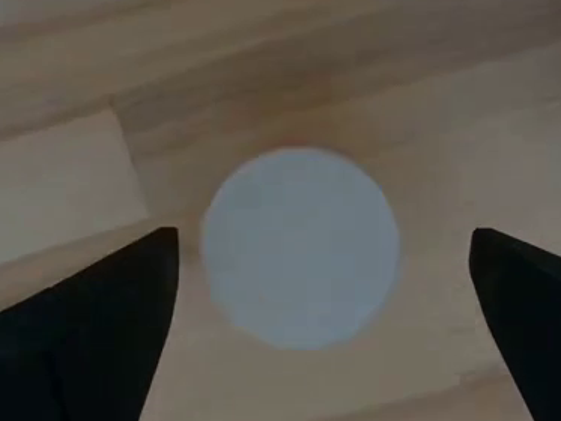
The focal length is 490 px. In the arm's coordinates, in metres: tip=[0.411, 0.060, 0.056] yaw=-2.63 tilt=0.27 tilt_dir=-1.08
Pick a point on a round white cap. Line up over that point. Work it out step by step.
Round white cap: pixel (301, 265)
Going straight down, the gripper lands at: (331, 253)
Error right in the image ≈ -0.007 m
Error up in the image ≈ -0.002 m
Image right, in the arm's axes = (cos(yaw), sin(yaw)) = (cos(-2.63), sin(-2.63)) = (-0.872, -0.490)
Image up, in the arm's axes = (-sin(yaw), cos(yaw)) = (0.490, -0.872)
Move = error right * image right + error up * image up = -0.007 * (-0.872, -0.490) + (-0.002) * (0.490, -0.872) = (0.005, 0.005) m
Target = tip + move = (0.411, 0.060) + (0.005, 0.005) = (0.416, 0.065) m
Distance to move = sqrt(0.005^2 + 0.005^2) = 0.007 m
Already lined up (within 0.02 m)? 0.007 < 0.02, so yes
